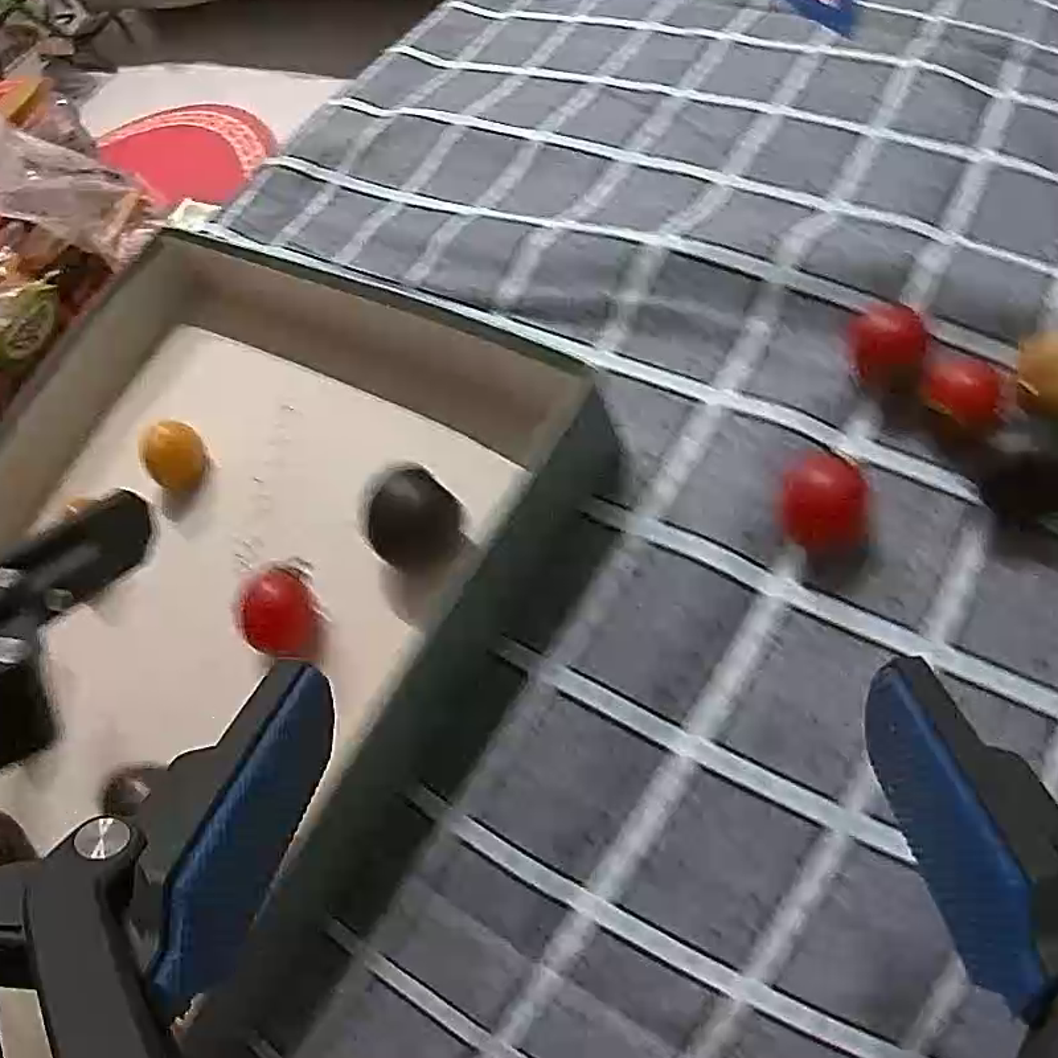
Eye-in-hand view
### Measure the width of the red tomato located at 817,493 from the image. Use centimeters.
Approximately 2.0 cm.

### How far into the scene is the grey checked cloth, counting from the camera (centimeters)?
Approximately 14.5 cm.

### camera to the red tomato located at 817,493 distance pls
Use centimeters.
Approximately 18.1 cm.

